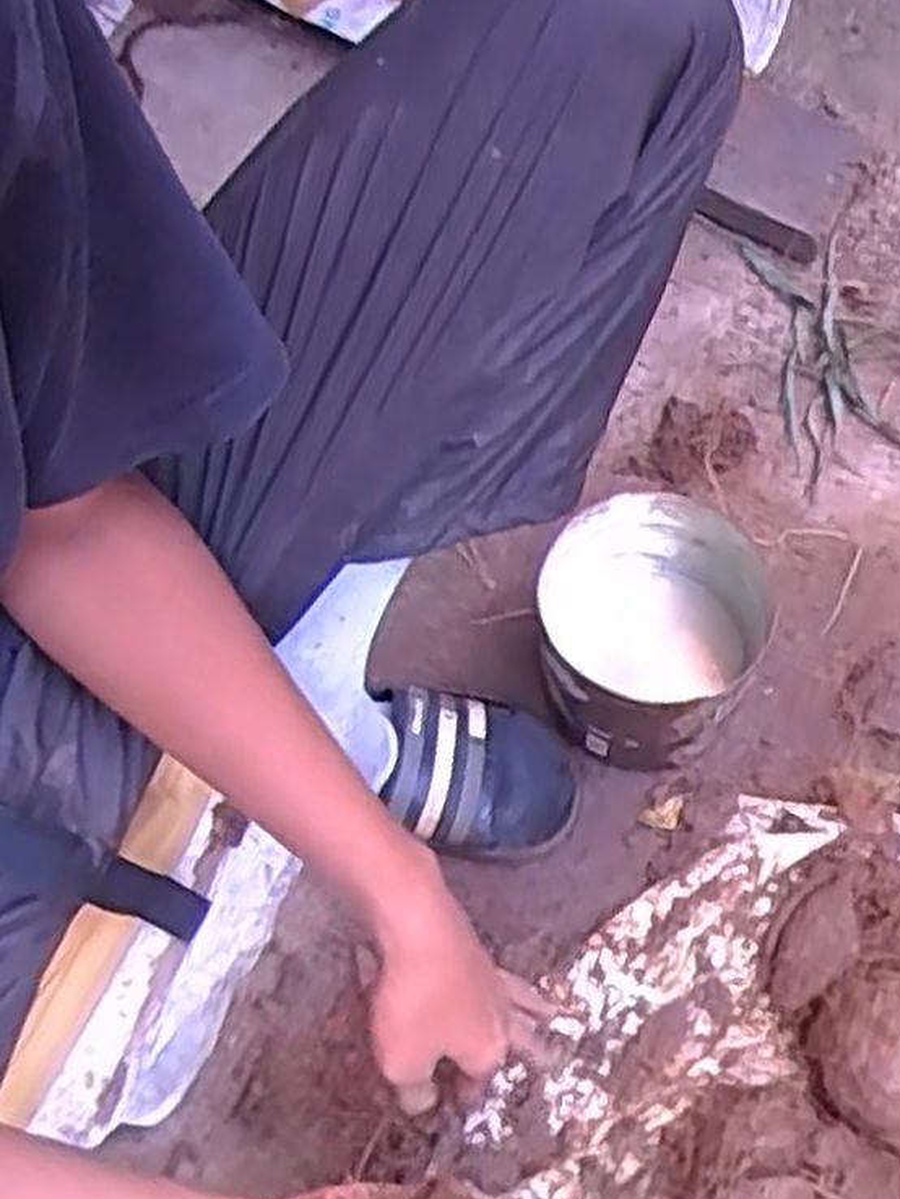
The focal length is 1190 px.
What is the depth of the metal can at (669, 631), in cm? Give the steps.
Endpoints: (653, 491), (653, 771)
Real size ≈ 19.5 cm
Size in the image = 771 - 491 = 280 px
Distance = focal length * real size / size in the image = 1190 * 19.5 / 280 = 82.9 cm
